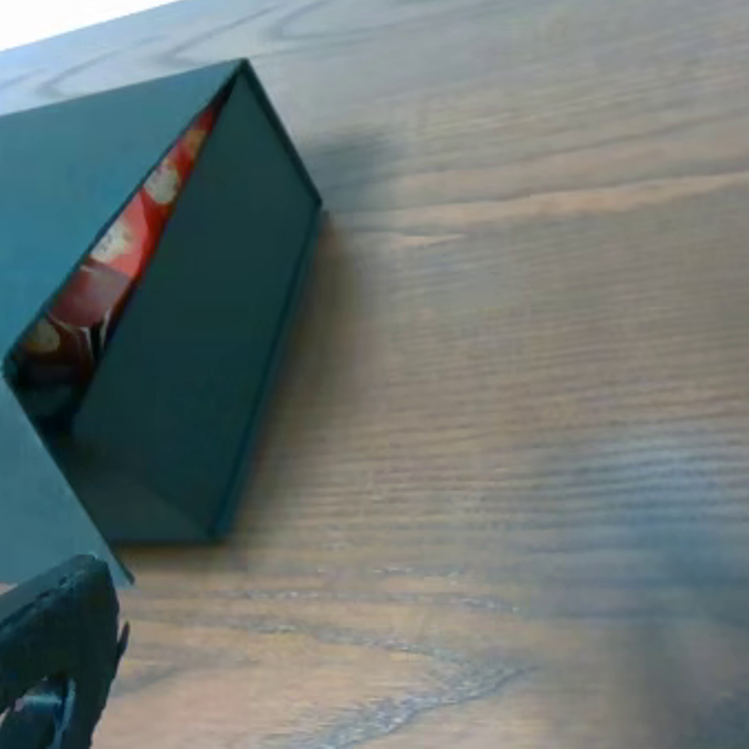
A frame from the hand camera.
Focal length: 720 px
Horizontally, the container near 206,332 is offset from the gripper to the left.
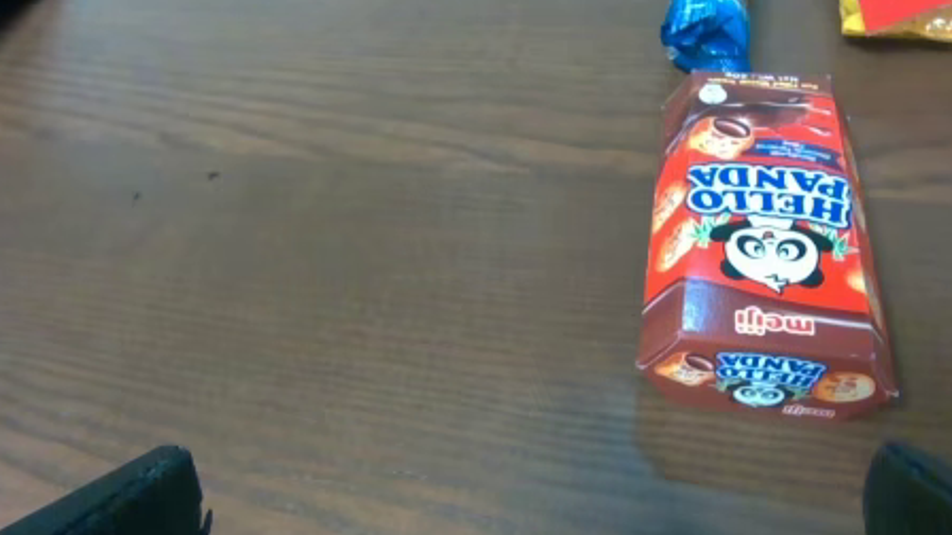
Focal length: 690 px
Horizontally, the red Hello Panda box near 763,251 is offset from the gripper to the right.
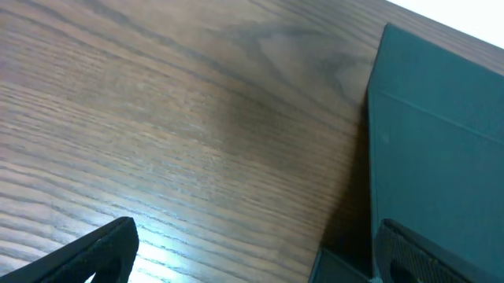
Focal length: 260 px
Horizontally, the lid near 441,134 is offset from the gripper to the right.
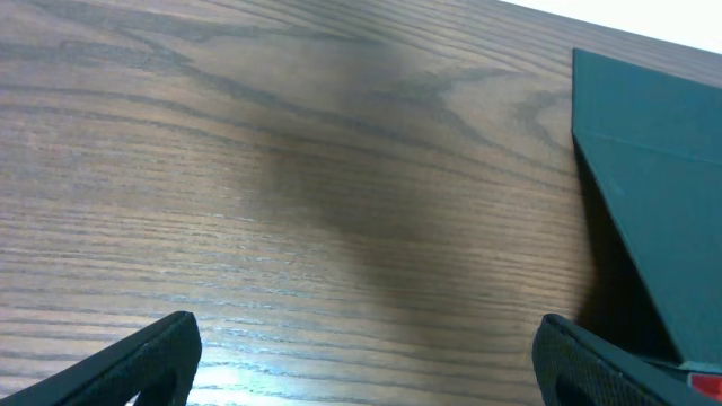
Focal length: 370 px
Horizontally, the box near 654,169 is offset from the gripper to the right.
